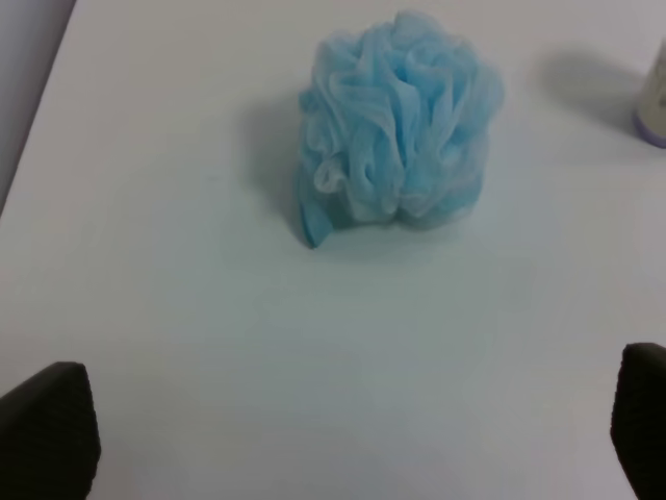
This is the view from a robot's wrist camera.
Checking the spot at pixel (x=503, y=140) against the spot at pixel (x=301, y=380), the one with less depth is the spot at pixel (x=301, y=380).
In this image, the depth of the spot at pixel (x=36, y=328) is roughly 42 cm.
The spot at pixel (x=518, y=148) appears at a camera distance of 48 cm.
Seen from the camera, the spot at pixel (x=120, y=349) lies at a depth of 41 cm.
